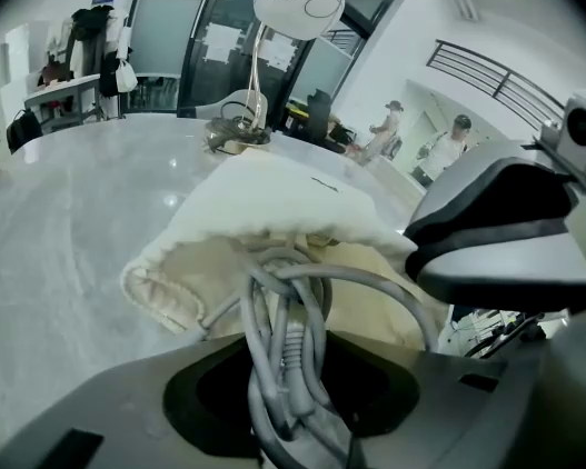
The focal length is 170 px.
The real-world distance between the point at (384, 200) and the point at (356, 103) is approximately 3.29 m.
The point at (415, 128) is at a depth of 3.32 m.
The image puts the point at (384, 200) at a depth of 0.51 m.
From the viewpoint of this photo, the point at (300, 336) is 0.08 m away.
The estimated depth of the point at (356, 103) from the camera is 2.66 m.
